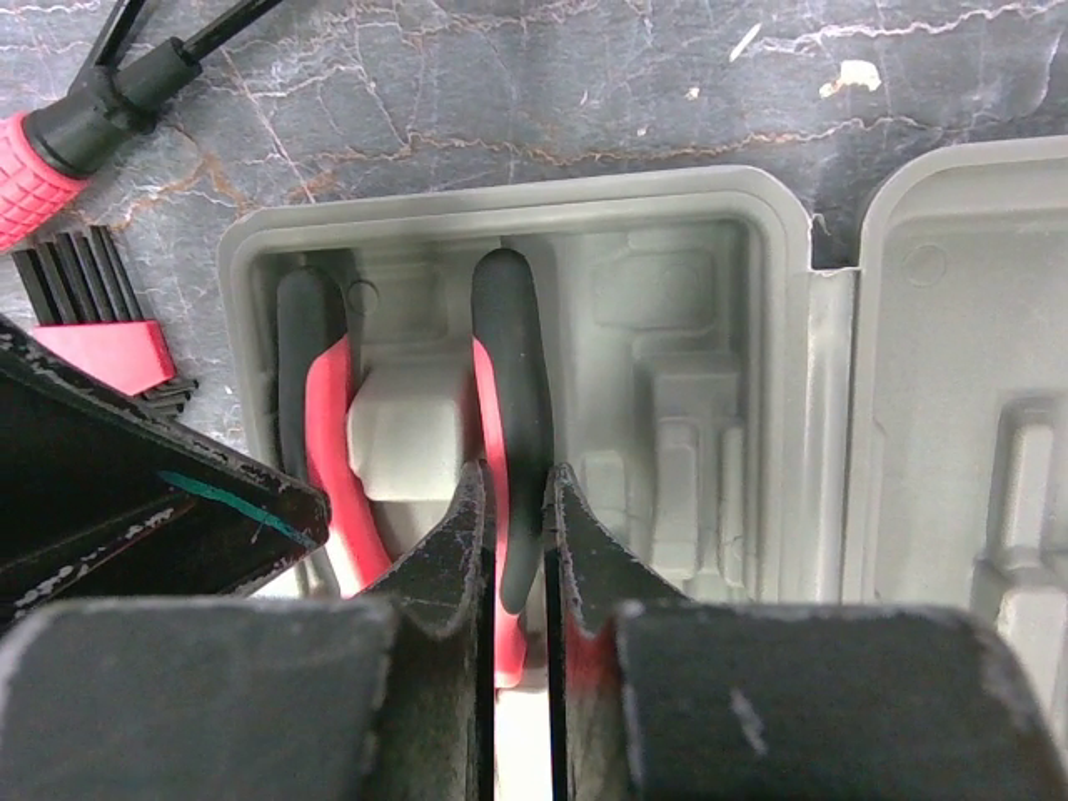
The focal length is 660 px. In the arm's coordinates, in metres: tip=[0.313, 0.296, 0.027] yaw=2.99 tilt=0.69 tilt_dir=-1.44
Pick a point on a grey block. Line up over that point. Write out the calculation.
Grey block: at (399, 444)
Spot straight below the gripper: (527, 471)
Offset right in the picture: about -0.027 m
Offset up in the picture: about 0.008 m
Picture right, in the arm's axes = (cos(yaw), sin(yaw)) = (cos(2.99), sin(2.99)) = (-0.989, 0.151)
Picture up, in the arm's axes = (-sin(yaw), cos(yaw)) = (-0.151, -0.989)
Move = offset right * picture right + offset up * picture up = -0.027 * (-0.989, 0.151) + 0.008 * (-0.151, -0.989) = (0.025, -0.012) m
New position = tip + move = (0.313, 0.296) + (0.025, -0.012) = (0.338, 0.284) m
Length of the move = sqrt(0.025^2 + (-0.012)^2) = 0.028 m
Lined up already (within 0.02 m)? 0.028 >= 0.02, so no
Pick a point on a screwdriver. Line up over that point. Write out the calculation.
Screwdriver: at (42, 167)
Spot straight below the gripper: (527, 471)
Offset right in the picture: about -0.114 m
Offset up in the picture: about 0.071 m
Picture right, in the arm's axes = (cos(yaw), sin(yaw)) = (cos(2.99), sin(2.99)) = (-0.989, 0.151)
Picture up, in the arm's axes = (-sin(yaw), cos(yaw)) = (-0.151, -0.989)
Move = offset right * picture right + offset up * picture up = -0.114 * (-0.989, 0.151) + 0.071 * (-0.151, -0.989) = (0.102, -0.087) m
New position = tip + move = (0.313, 0.296) + (0.102, -0.087) = (0.415, 0.209) m
Length of the move = sqrt(0.102^2 + (-0.087)^2) = 0.134 m
Lined up already (within 0.02 m)? 0.134 >= 0.02, so no
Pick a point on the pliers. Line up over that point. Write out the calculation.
Pliers: at (501, 326)
Spot straight below the gripper: (527, 471)
Offset right in the picture: about -0.001 m
Offset up in the picture: about 0.036 m
Picture right, in the arm's axes = (cos(yaw), sin(yaw)) = (cos(2.99), sin(2.99)) = (-0.989, 0.151)
Picture up, in the arm's axes = (-sin(yaw), cos(yaw)) = (-0.151, -0.989)
Move = offset right * picture right + offset up * picture up = -0.001 * (-0.989, 0.151) + 0.036 * (-0.151, -0.989) = (-0.004, -0.036) m
New position = tip + move = (0.313, 0.296) + (-0.004, -0.036) = (0.309, 0.260) m
Length of the move = sqrt((-0.004)^2 + (-0.036)^2) = 0.036 m
Lined up already (within 0.02 m)? 0.036 >= 0.02, so no
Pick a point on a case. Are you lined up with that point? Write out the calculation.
Case: at (751, 217)
Spot straight below the gripper: (527, 471)
Offset right in the picture: about 0.046 m
Offset up in the picture: about 0.057 m
Picture right, in the arm's axes = (cos(yaw), sin(yaw)) = (cos(2.99), sin(2.99)) = (-0.989, 0.151)
Picture up, in the arm's axes = (-sin(yaw), cos(yaw)) = (-0.151, -0.989)
Move = offset right * picture right + offset up * picture up = 0.046 * (-0.989, 0.151) + 0.057 * (-0.151, -0.989) = (-0.054, -0.049) m
New position = tip + move = (0.313, 0.296) + (-0.054, -0.049) = (0.259, 0.247) m
Length of the move = sqrt((-0.054)^2 + (-0.049)^2) = 0.073 m
Lined up (within 0.02 m)? 0.073 >= 0.02, so no
